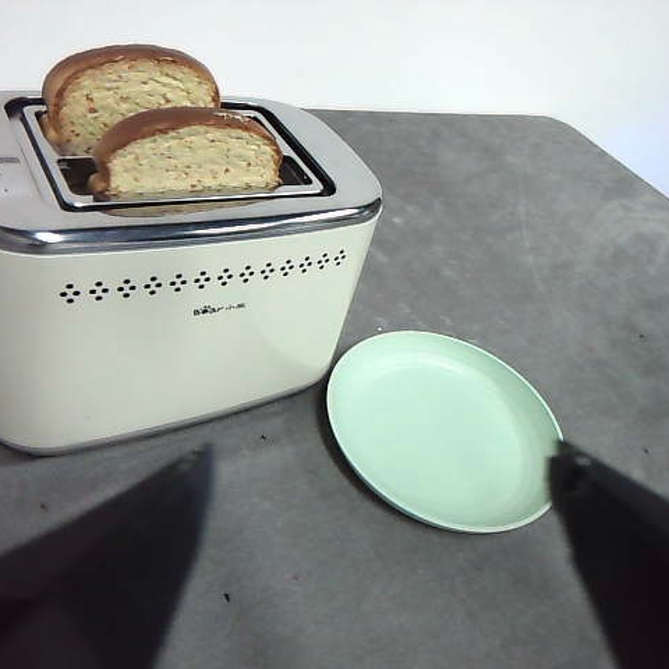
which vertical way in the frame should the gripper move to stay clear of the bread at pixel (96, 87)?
Down
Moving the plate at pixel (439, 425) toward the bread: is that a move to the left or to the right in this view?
Left
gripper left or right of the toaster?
Right
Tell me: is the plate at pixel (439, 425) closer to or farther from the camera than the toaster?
Farther
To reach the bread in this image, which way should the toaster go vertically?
Up
